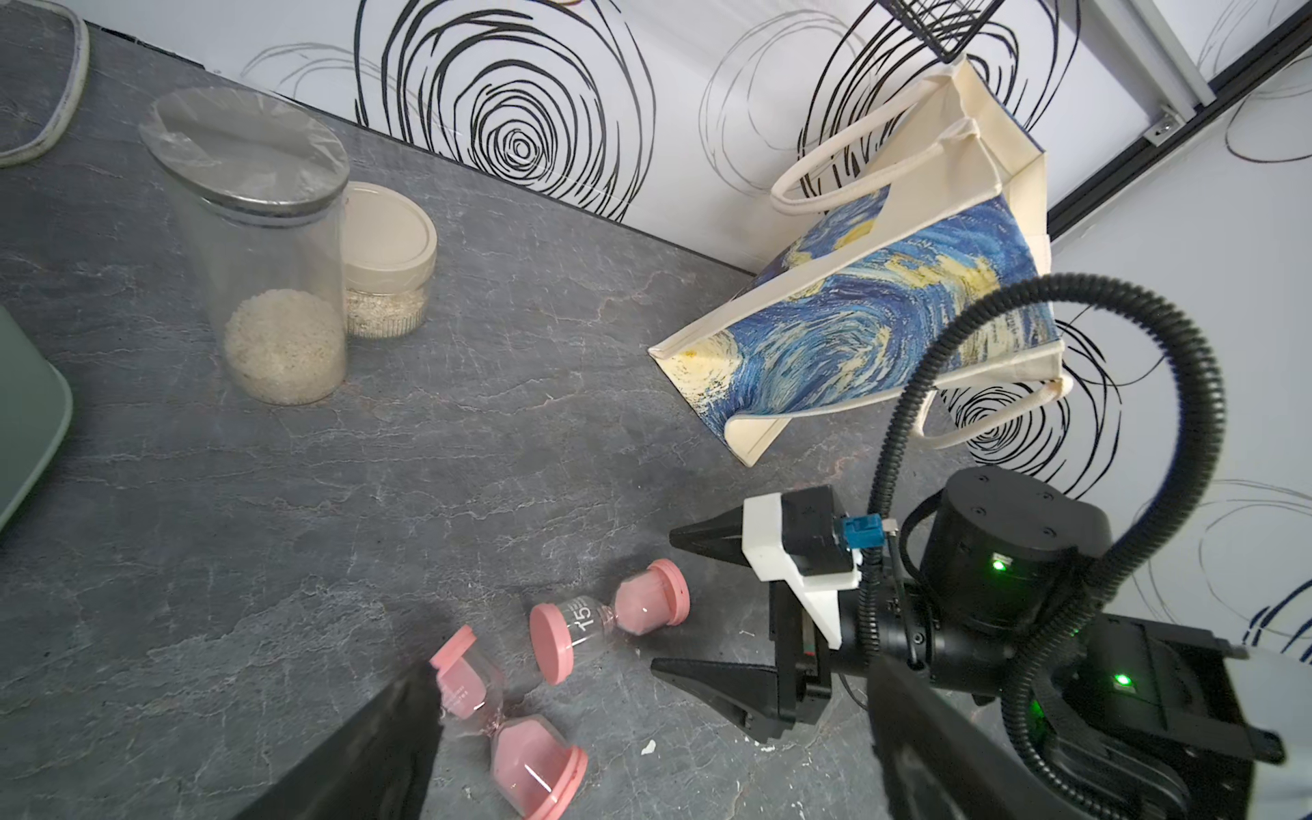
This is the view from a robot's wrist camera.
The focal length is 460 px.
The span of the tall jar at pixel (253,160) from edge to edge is 7.3 centimetres.
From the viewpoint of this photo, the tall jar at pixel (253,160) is 19.7 centimetres away.
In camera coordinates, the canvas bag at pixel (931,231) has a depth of 31.0 centimetres.
